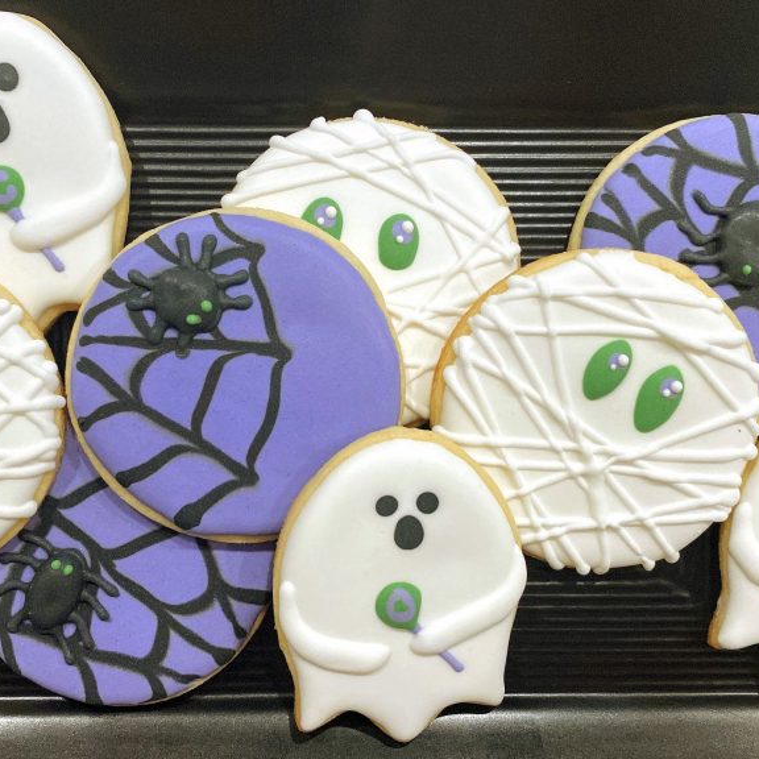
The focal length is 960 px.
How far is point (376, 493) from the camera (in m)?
0.203
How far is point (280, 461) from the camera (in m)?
0.211
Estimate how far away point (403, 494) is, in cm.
20.3
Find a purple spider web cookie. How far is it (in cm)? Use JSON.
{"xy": [753, 237], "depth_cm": 21.8}
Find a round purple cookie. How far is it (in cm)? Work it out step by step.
Location: (228, 369)
Endpoints: (110, 480), (352, 258)
Size in the image = √((352 - 110)² + (480 - 258)²) = 328 px
True size ≈ 7.1 cm
Distance from the camera = focal length × true size / size in the image = 960 × 7.1 / 328 = 20.8 cm
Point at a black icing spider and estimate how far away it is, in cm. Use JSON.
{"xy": [750, 248], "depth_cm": 21.8}
